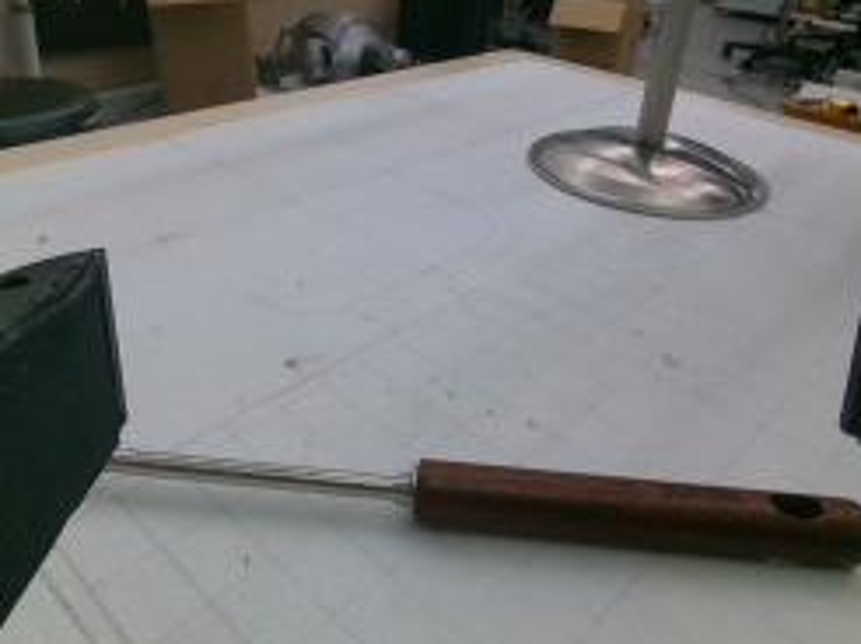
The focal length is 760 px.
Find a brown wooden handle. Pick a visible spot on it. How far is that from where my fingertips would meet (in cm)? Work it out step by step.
Where the fingertips would meet: pixel (470, 291), depth ≈ 11.4 cm
Brown wooden handle: pixel (495, 498), depth ≈ 20.8 cm
Forward = object depth - fingertip depth = 20.8 - 11.4 = 9.4 cm
Right of the fingertips ≈ 1.5 cm
Down from the fingertips ≈ 6.3 cm
Straight-line distance = √(forward² + right² + down²) = √(9.4² + 1.5² + 6.3²) = 11.4 cm
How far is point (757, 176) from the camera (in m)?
0.483
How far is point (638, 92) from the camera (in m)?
0.664
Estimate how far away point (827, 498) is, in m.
0.213
